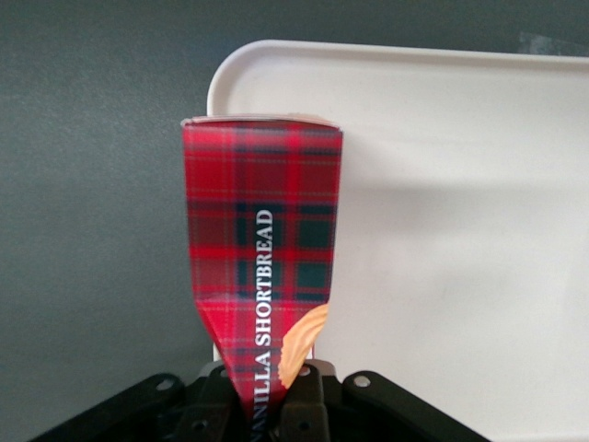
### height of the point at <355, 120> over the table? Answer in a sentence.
Its height is 0.0 centimeters.

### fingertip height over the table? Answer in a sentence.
I'd estimate 5.7 centimeters.

